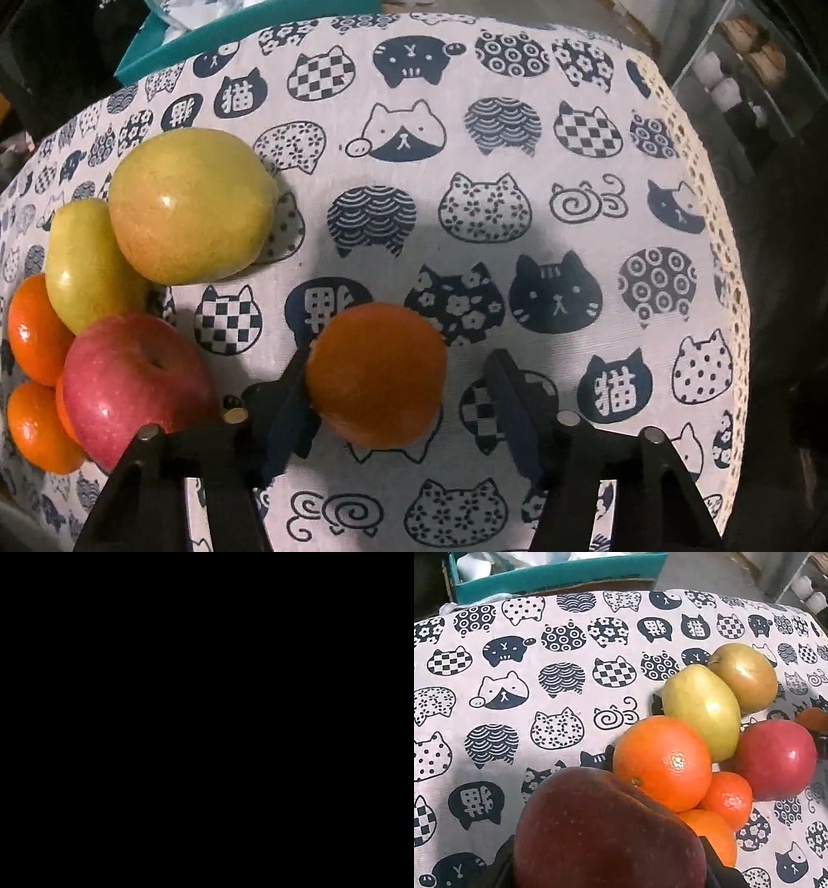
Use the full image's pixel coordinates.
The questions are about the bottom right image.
From where this photo was taken, how far away is the dark red apple located at (606,865)?
[A] 2.6 inches
[B] 3.7 inches
[C] 5.4 inches
=> A
Quick check: how far is the dark red apple located at (606,865) from the surface at (578,875) in inches?
=> 0.3 inches
Estimate depth: the teal box located at (557,573).
[A] 10.4 inches
[B] 14.6 inches
=> B
Who's closer to the camera, the surface at (523,554) or the surface at (655,718)?
[A] the surface at (655,718)
[B] the surface at (523,554)
=> A
At what distance from the camera does the surface at (581,649) appear?
[A] 4.0 inches
[B] 10.2 inches
[C] 6.4 inches
=> B
How far does the camera sit from the surface at (578,875)?
[A] 1.7 inches
[B] 5.5 inches
[C] 3.7 inches
[D] 2.5 inches
=> D
Give me the depth of the surface at (645,593).
[A] 11.7 inches
[B] 22.1 inches
=> A
How much further away from here is the surface at (793,802) than the surface at (678,763)?
[A] 0.6 inches
[B] 2.9 inches
[C] 0.3 inches
[D] 1.4 inches
=> B
